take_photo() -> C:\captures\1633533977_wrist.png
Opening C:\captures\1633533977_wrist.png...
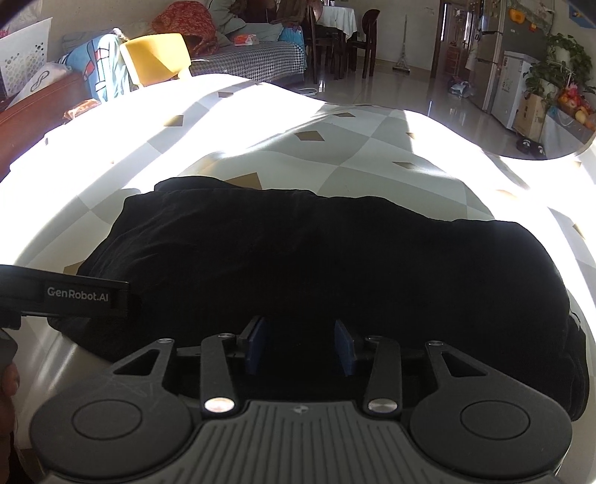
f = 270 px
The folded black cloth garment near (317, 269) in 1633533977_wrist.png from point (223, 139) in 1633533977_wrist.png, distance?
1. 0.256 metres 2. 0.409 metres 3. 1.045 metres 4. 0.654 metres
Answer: 2
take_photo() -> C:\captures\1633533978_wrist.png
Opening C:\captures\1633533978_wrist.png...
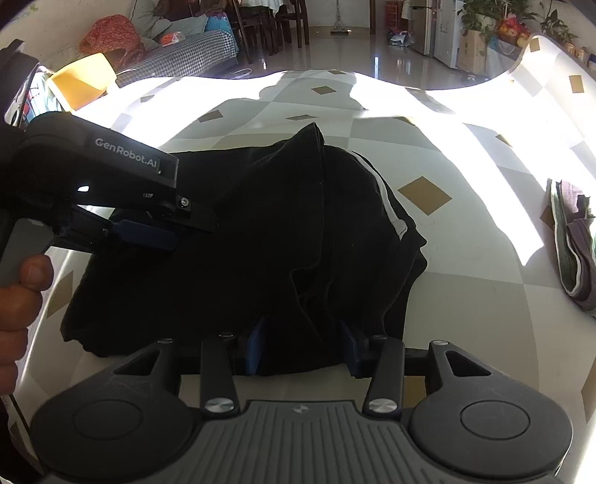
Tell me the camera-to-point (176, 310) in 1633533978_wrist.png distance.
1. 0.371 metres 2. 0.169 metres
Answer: 2
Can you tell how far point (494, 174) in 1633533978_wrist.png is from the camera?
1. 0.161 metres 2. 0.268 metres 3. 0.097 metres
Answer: 2
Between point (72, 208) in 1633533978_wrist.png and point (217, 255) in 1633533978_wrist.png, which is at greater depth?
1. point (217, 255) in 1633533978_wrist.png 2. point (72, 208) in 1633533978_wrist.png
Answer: 1
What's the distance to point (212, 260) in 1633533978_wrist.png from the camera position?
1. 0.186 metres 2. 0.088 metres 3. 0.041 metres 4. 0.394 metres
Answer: 1
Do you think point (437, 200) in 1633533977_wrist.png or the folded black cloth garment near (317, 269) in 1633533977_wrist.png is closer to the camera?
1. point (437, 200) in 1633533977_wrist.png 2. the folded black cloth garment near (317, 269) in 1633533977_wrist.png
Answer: 2
